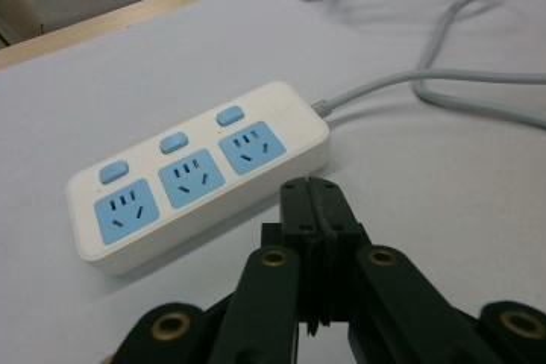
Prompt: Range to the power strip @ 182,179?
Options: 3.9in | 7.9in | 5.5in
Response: 7.9in

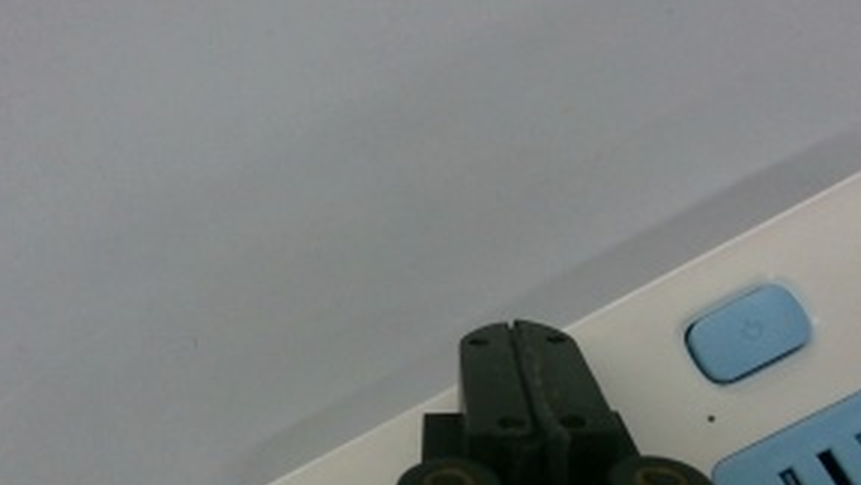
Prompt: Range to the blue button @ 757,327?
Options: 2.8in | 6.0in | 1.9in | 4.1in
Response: 4.1in

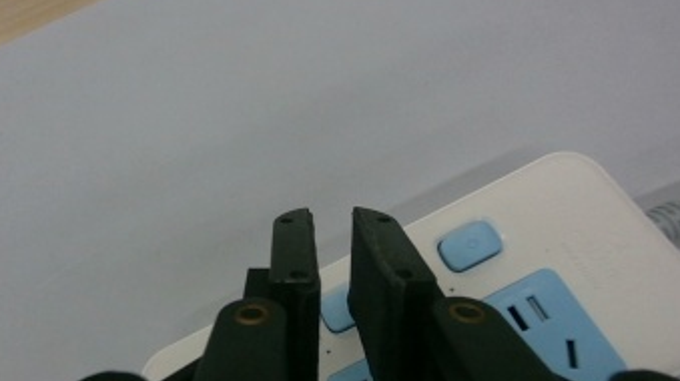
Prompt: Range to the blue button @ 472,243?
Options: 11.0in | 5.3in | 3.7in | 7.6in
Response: 5.3in

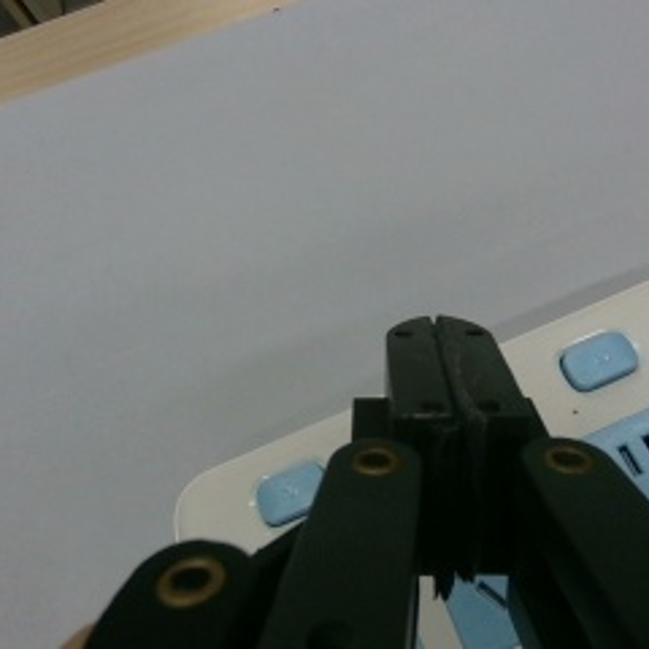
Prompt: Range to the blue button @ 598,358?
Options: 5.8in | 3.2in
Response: 5.8in

